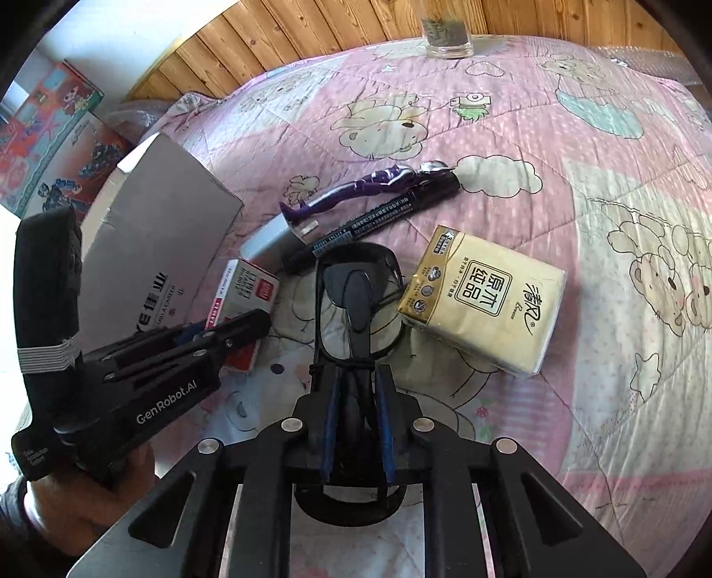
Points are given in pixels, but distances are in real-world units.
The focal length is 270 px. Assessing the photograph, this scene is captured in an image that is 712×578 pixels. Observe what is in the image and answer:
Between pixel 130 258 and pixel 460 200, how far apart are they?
9.99 inches

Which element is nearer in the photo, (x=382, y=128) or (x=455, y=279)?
(x=455, y=279)

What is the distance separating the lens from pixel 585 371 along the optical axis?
0.338ft

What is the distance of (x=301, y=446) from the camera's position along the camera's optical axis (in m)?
0.074

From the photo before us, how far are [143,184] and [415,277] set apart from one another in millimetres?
218

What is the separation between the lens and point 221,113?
1.439 feet

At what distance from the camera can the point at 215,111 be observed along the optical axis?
472 millimetres

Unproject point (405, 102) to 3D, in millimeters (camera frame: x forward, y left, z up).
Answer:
(224, -51, 205)

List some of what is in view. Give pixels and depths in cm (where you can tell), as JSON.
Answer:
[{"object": "cardboard box", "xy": [160, 231], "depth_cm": 18.4}, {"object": "staple box", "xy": [244, 293], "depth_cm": 16.8}, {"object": "folded glasses", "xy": [356, 284]}]

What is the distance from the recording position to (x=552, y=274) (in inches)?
4.12

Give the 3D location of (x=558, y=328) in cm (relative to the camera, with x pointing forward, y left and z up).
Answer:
(11.7, -10.9, -1.4)

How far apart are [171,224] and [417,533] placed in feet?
0.939

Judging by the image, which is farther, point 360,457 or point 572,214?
point 572,214

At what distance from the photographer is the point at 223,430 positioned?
173mm

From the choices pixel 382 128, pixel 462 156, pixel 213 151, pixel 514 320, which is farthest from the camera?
pixel 213 151

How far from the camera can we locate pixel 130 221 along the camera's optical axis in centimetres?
15.6

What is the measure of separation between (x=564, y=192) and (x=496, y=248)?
9.0 centimetres

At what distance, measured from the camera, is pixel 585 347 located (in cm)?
10.7
